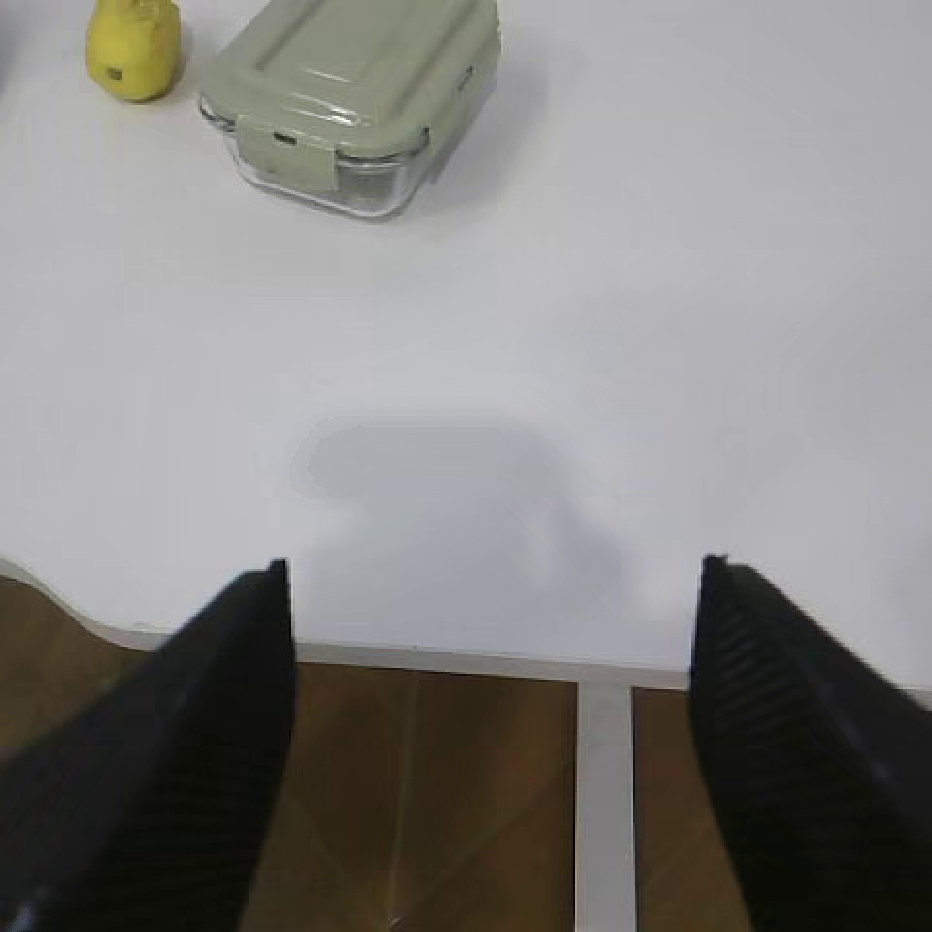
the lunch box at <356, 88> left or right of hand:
Left.
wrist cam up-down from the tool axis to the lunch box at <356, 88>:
Up 3.8 cm.
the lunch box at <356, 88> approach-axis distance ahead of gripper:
33.3 cm.
